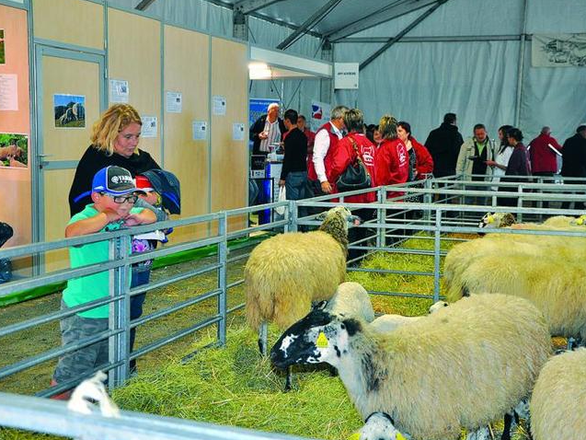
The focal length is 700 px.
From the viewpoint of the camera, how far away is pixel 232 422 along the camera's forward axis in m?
3.82

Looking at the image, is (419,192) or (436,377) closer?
(436,377)

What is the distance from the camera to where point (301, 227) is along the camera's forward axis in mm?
7687

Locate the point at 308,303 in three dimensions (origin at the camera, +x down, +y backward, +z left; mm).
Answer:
(561, -4706, -106)

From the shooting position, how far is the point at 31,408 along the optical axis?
41.3 inches

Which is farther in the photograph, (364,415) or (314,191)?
(314,191)

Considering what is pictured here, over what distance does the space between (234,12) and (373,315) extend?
9498mm

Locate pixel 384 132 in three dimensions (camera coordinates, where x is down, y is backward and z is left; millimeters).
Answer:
(-1046, -8303, -1084)

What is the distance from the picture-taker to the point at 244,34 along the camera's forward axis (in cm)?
1376

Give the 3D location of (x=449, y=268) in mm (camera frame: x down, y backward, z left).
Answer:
(383, -5519, -1239)

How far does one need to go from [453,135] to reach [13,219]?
308 inches

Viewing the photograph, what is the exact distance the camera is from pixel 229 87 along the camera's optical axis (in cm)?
1014

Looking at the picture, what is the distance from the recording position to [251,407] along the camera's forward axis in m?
4.03

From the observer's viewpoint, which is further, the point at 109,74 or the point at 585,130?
the point at 585,130

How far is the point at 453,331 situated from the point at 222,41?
7302 millimetres

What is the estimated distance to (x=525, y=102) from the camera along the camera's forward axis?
1708 cm

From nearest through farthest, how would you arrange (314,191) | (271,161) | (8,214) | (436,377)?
(436,377), (8,214), (314,191), (271,161)

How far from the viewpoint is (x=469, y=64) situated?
17.7 meters

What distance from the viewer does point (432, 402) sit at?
3274 millimetres

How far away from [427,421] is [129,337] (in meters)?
1.69

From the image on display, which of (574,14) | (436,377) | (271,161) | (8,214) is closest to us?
(436,377)

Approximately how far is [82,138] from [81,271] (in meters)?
4.23

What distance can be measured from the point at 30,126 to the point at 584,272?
5090 mm
